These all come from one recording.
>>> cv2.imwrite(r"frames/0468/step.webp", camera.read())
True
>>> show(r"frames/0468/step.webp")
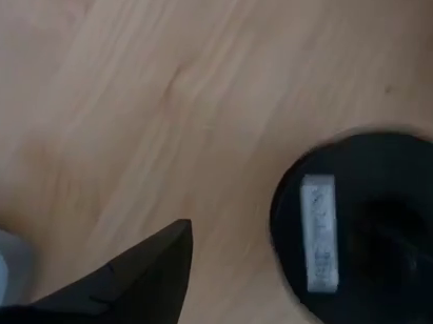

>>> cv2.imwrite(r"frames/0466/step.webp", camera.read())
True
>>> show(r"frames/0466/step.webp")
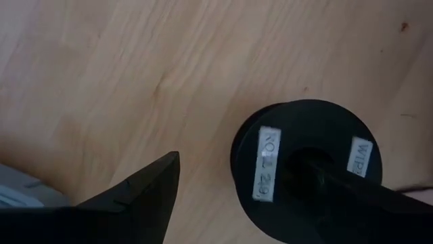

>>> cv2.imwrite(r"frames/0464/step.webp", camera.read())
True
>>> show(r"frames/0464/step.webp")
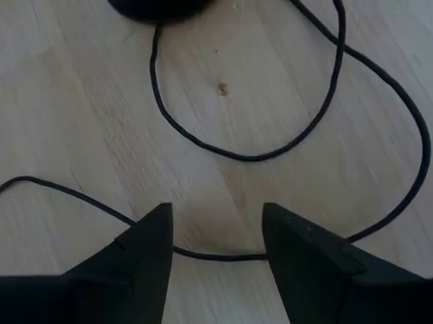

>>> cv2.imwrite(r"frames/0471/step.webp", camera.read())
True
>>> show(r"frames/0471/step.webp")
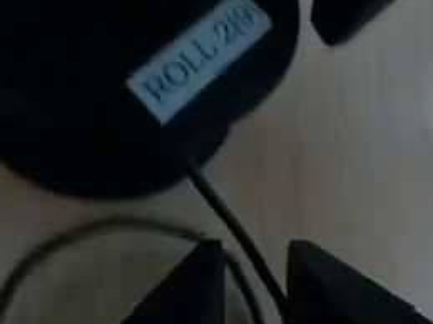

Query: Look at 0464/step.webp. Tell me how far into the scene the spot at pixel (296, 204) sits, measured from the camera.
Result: 12 centimeters
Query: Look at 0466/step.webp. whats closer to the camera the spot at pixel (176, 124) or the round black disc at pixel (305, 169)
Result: The round black disc at pixel (305, 169)
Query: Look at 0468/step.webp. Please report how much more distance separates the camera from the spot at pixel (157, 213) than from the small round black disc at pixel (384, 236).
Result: 5 centimeters
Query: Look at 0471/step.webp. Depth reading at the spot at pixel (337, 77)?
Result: 15 centimeters
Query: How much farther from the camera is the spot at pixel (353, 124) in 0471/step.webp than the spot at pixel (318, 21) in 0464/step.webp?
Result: 2 centimeters
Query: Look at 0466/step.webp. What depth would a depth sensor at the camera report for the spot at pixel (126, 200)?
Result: 6 centimeters
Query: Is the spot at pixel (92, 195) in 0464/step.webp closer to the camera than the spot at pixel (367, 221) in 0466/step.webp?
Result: No
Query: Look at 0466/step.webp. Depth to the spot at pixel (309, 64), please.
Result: 13 centimeters
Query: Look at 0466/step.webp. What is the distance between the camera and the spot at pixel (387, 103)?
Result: 13 centimeters
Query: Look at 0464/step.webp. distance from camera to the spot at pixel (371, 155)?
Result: 12 centimeters
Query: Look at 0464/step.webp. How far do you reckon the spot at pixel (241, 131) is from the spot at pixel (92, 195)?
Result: 7 centimeters
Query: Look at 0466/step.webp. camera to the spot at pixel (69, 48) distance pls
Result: 13 centimeters
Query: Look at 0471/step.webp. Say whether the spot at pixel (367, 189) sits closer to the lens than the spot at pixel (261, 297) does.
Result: No
